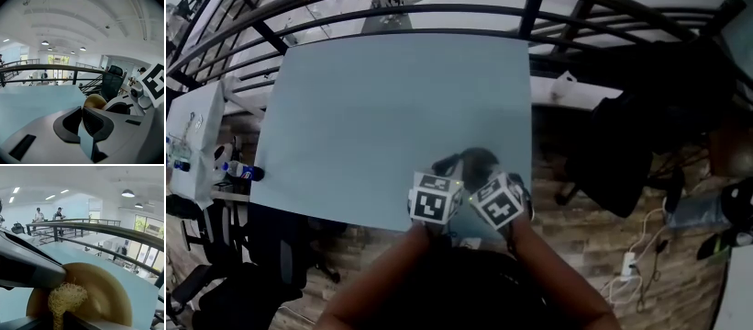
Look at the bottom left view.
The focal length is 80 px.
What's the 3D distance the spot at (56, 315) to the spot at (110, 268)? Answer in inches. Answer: 23.7 in
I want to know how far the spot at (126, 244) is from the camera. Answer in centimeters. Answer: 781.3 cm
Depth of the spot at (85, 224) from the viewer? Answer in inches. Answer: 37.2 in
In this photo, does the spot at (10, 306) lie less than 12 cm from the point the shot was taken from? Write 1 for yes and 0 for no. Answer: 0
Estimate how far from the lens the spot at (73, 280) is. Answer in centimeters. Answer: 10.0 cm
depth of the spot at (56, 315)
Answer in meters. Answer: 0.076 m
